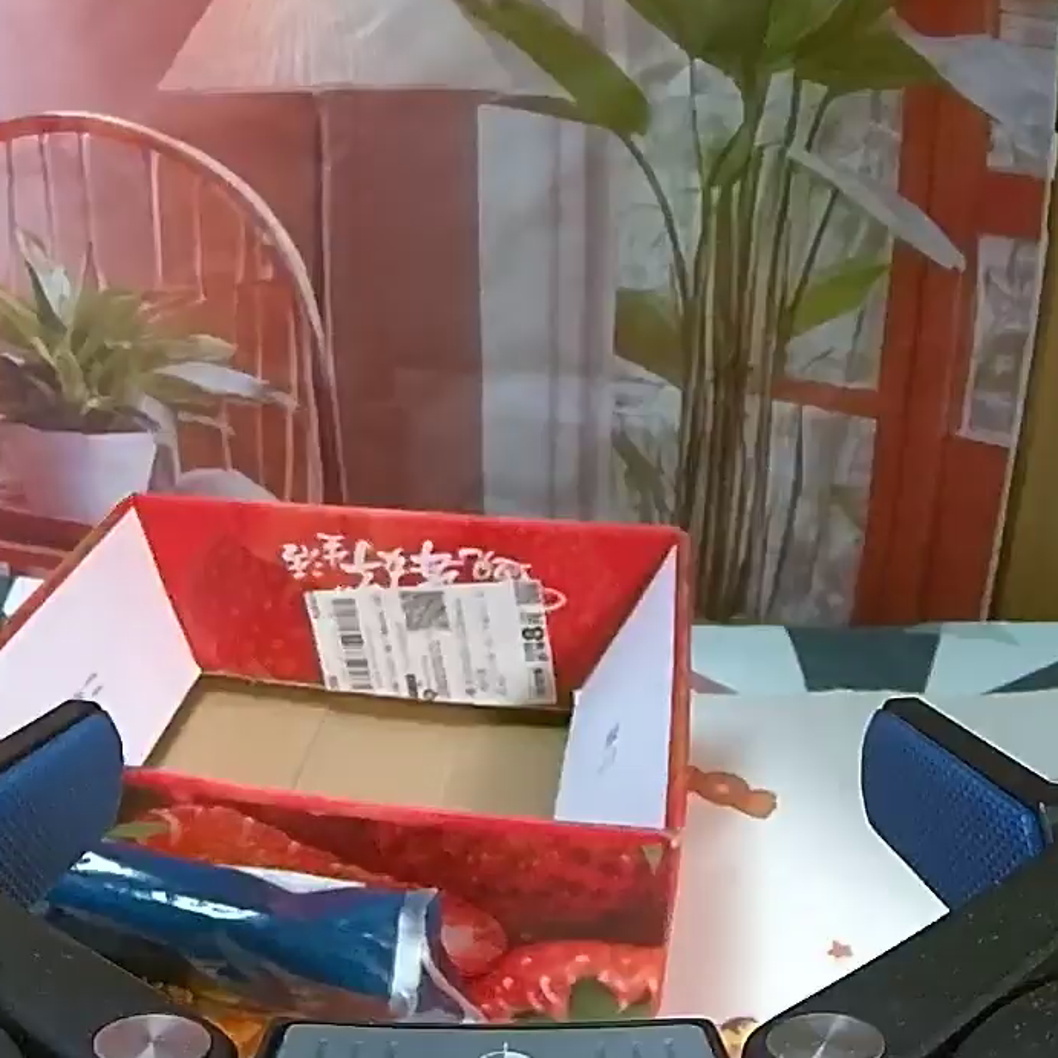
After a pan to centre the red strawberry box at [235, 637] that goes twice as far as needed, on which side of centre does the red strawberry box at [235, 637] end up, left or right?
right
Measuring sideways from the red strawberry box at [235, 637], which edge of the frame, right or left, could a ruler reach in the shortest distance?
left
